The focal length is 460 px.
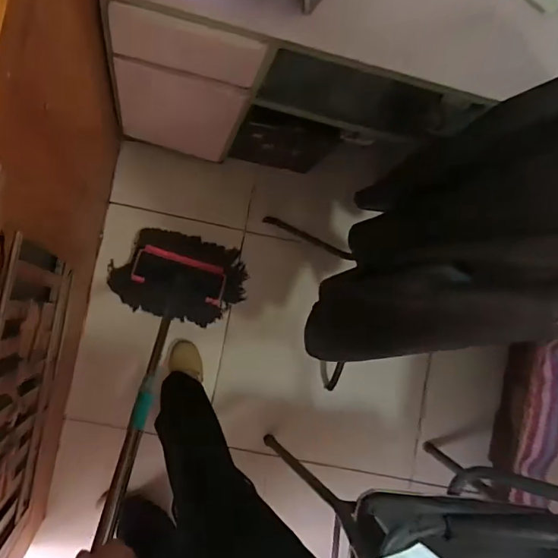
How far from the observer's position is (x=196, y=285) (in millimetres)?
1239

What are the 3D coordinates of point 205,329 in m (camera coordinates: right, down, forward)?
(-0.215, 0.141, 1.260)

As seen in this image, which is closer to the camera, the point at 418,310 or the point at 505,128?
the point at 418,310

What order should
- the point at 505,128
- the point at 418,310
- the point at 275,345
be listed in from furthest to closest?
1. the point at 275,345
2. the point at 505,128
3. the point at 418,310

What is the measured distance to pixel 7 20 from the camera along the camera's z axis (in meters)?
0.34

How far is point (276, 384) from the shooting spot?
1.37 meters

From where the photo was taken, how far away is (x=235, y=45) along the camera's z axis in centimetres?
93.1

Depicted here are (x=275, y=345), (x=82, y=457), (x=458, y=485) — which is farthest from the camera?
(x=275, y=345)

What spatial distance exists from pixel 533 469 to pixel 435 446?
0.33 meters

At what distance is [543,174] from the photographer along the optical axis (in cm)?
82.0

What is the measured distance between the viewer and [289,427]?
1367 mm

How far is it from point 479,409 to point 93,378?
1.16 m

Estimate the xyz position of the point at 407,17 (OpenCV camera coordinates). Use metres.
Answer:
(0.208, -0.452, 0.866)

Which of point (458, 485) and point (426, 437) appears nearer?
point (458, 485)

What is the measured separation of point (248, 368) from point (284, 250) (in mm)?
362

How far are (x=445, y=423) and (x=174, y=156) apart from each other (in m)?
1.12

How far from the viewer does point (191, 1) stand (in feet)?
2.43

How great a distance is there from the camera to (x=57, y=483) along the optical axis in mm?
1111

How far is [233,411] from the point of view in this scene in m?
1.35

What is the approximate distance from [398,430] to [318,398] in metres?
0.28

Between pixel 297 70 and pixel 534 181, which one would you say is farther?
pixel 297 70

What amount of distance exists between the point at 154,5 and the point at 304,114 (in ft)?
1.34

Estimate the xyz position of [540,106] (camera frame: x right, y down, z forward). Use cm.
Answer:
(39.9, -27.4, 83.8)
